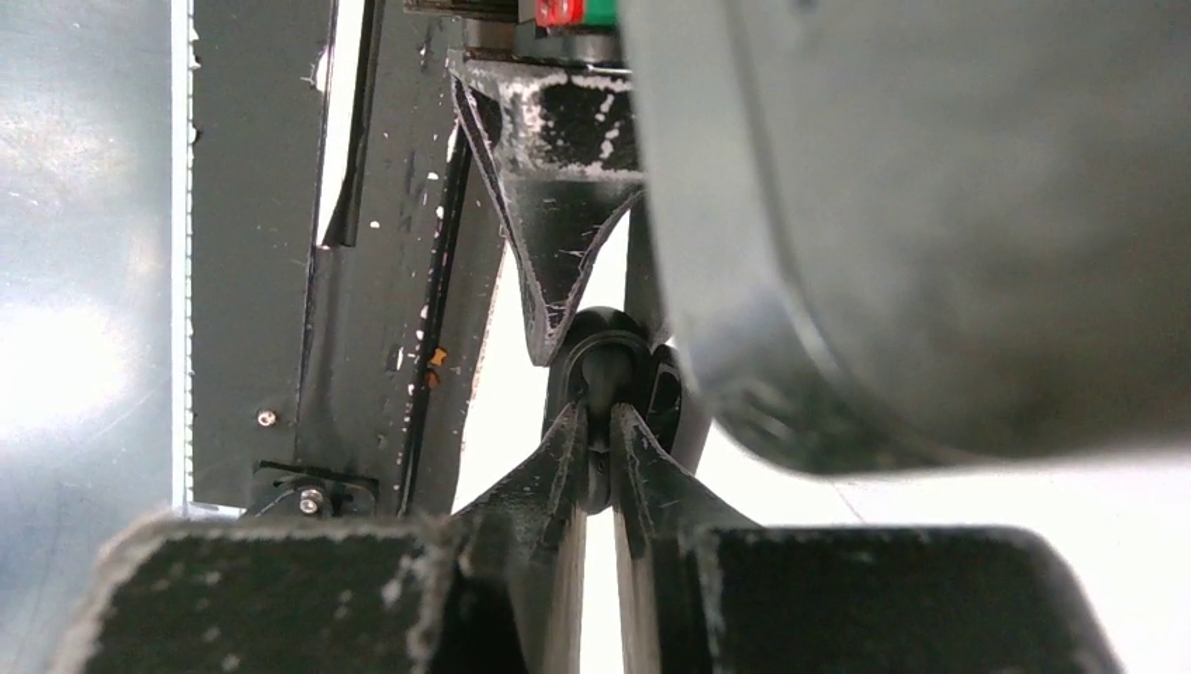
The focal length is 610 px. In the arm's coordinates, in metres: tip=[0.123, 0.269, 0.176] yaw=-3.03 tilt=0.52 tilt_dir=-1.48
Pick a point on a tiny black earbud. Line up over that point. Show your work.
Tiny black earbud: at (603, 377)
Where the gripper would land: (596, 253)
Gap right in the picture ≈ 0.002 m
Gap up in the picture ≈ 0.007 m (measured parallel to the ground, though from here the point appears below the landing spot)
Picture right, in the arm's axes = (cos(yaw), sin(yaw)) = (cos(-3.03), sin(-3.03)) = (-0.994, -0.111)
Picture up, in the arm's axes = (-sin(yaw), cos(yaw)) = (0.111, -0.994)
Move = gap right · picture right + gap up · picture up = 0.002 · (-0.994, -0.111) + 0.007 · (0.111, -0.994) = (-0.001, -0.007) m
Goal = tip + move = (0.123, 0.269) + (-0.001, -0.007) = (0.122, 0.262) m
Length of the move = √((-0.001)² + (-0.007)²) = 0.007 m
Lined up before moving (within 0.02 m)? 0.007 < 0.02, so yes
